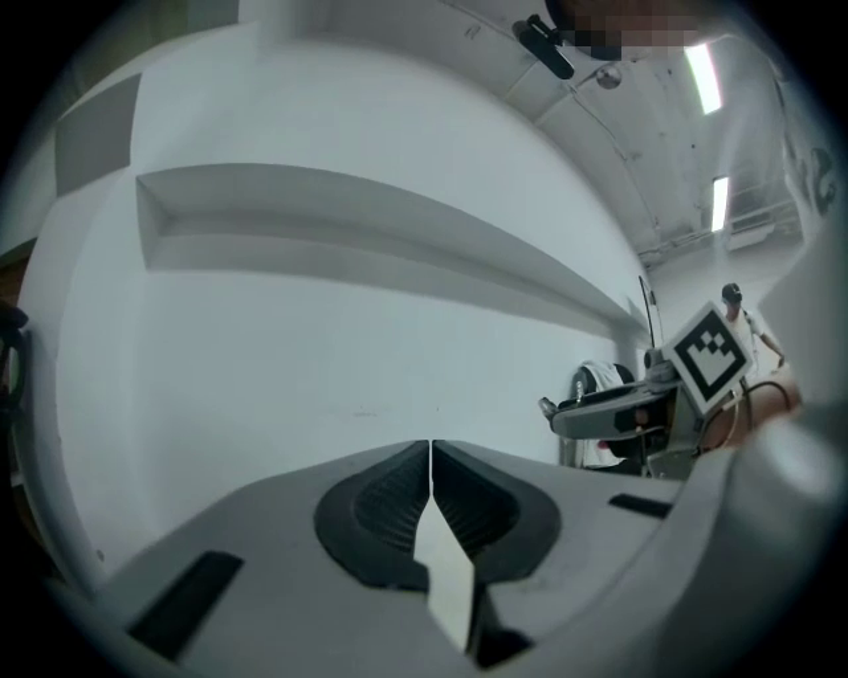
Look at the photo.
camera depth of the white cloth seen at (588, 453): 59.4 centimetres.
